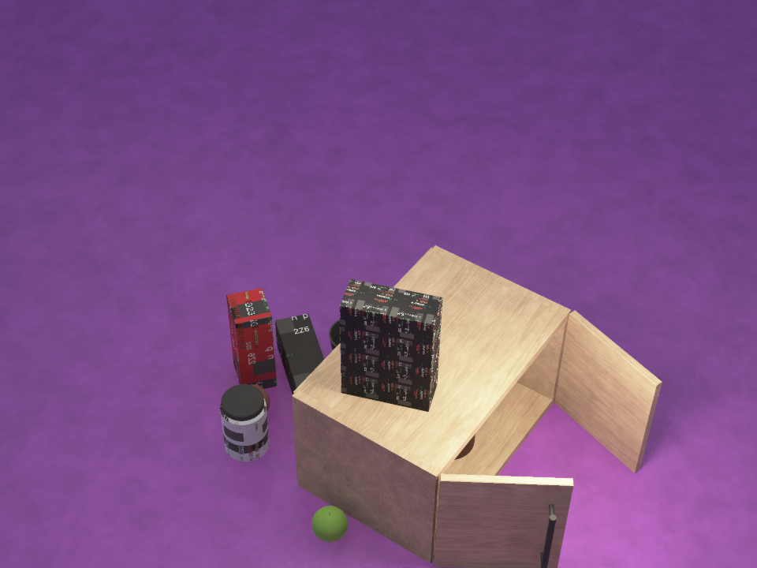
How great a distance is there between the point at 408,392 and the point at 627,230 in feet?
2.94

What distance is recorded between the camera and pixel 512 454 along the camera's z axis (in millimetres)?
2377

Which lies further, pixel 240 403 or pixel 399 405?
pixel 240 403

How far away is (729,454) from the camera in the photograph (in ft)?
7.85

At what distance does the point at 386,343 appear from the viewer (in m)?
2.04

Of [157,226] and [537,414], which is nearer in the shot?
[537,414]

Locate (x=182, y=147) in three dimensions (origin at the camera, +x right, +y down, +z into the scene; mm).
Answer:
(-449, -314, 2992)

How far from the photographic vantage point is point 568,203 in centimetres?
286.8

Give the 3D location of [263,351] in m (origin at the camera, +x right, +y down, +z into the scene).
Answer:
(-0.212, 0.125, 2.416)

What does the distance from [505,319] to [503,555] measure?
0.40 m

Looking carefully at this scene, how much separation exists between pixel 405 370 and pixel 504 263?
2.349 feet

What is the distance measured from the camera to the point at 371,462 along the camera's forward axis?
2139 millimetres

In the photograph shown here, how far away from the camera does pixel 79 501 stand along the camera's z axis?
231.0 cm

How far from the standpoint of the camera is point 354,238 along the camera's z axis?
2785 mm

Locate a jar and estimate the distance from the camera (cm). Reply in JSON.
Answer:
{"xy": [244, 423], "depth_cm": 228.9}

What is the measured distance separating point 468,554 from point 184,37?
5.476 ft

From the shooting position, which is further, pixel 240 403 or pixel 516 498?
pixel 240 403

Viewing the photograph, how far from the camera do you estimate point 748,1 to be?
3427mm
